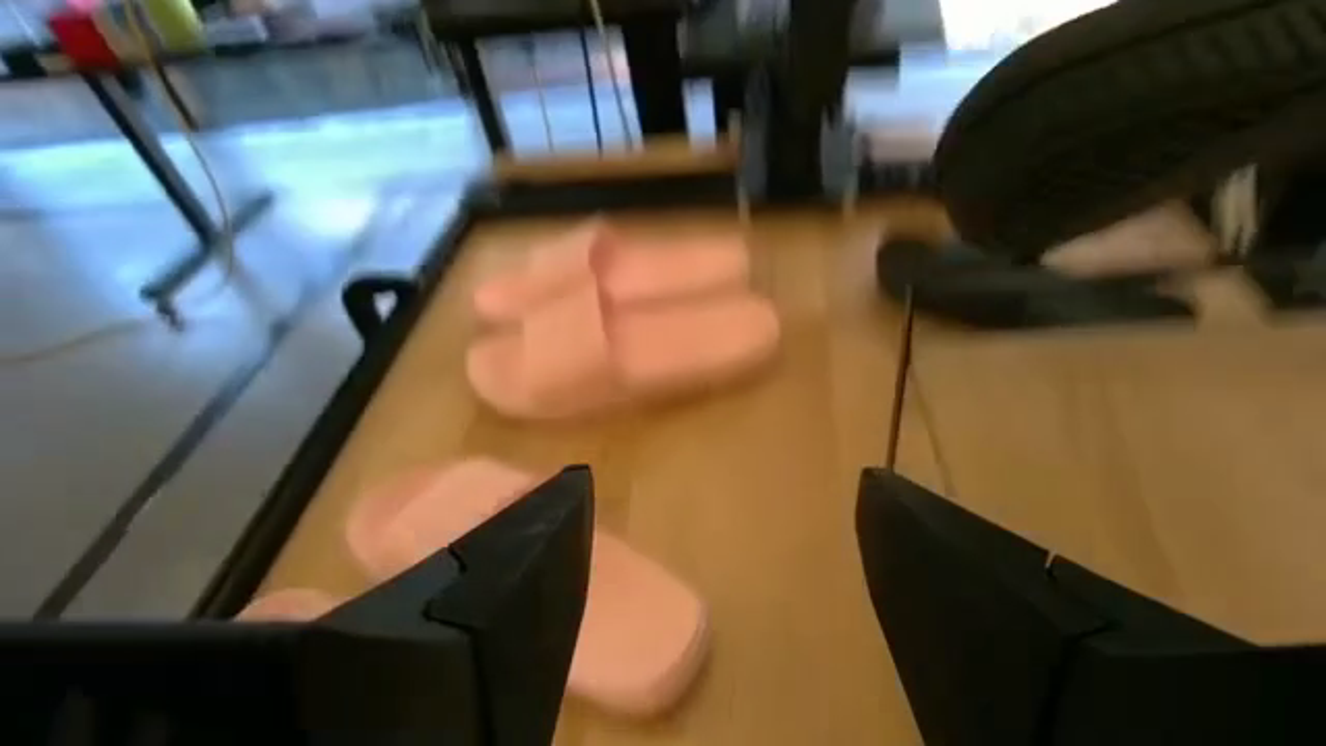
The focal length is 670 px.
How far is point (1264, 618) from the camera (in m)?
0.213
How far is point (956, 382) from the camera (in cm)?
30.5
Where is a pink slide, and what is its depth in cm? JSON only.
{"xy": [659, 270], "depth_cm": 61.3}
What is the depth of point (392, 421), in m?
0.547
